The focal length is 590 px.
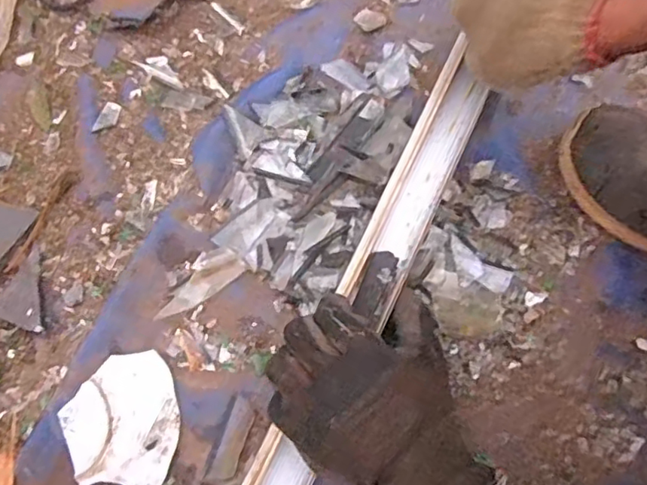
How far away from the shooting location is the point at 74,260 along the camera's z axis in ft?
1.46

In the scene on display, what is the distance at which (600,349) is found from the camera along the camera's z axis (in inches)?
18.43

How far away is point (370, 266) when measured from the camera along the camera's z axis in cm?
43.4

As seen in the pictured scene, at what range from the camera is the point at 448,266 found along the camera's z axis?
0.47m

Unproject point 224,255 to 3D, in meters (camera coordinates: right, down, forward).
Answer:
(-0.079, 0.010, 0.454)

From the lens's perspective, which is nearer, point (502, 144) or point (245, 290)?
point (245, 290)

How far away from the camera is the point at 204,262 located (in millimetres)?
453

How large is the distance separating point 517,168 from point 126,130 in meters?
0.33

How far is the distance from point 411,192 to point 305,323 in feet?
0.50

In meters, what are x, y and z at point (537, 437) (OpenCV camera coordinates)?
(0.153, 0.141, 0.445)

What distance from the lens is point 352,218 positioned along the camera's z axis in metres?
0.47

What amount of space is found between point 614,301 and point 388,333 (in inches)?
7.64

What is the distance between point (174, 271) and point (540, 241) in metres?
0.29

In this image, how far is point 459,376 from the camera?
447 millimetres

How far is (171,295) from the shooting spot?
445mm

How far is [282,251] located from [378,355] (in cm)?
14.4

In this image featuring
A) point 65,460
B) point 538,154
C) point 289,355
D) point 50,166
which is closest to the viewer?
point 289,355

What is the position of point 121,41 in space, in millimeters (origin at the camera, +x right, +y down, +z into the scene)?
(-179, -178, 503)

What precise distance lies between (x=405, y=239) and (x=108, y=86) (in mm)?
280

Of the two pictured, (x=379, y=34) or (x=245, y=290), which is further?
(x=379, y=34)

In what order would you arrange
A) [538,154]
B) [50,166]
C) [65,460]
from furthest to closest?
1. [538,154]
2. [50,166]
3. [65,460]

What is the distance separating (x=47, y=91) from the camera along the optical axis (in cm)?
48.5

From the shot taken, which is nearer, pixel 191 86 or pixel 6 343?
pixel 6 343
